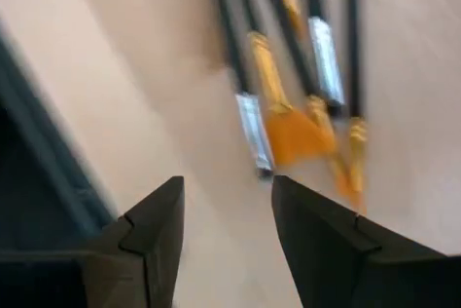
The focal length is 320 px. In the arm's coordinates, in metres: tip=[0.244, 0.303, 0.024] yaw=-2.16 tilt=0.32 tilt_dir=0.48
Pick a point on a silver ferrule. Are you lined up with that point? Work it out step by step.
Silver ferrule: at (248, 99)
Where the gripper would land: (239, 165)
Offset right in the image ≈ 0.002 m
Offset up in the image ≈ 0.027 m
Image right, in the arm's axes = (cos(yaw), sin(yaw)) = (cos(-2.16), sin(-2.16)) = (-0.556, -0.831)
Image up, in the arm's axes = (-sin(yaw), cos(yaw)) = (0.831, -0.556)
Move = offset right · image right + offset up · image up = 0.002 · (-0.556, -0.831) + 0.027 · (0.831, -0.556) = (0.021, -0.017) m
Goal = tip + move = (0.244, 0.303) + (0.021, -0.017) = (0.265, 0.286) m
Length of the move = √(0.021² + (-0.017)²) = 0.027 m
Lined up (within 0.02 m)? 0.027 ≥ 0.02, so no
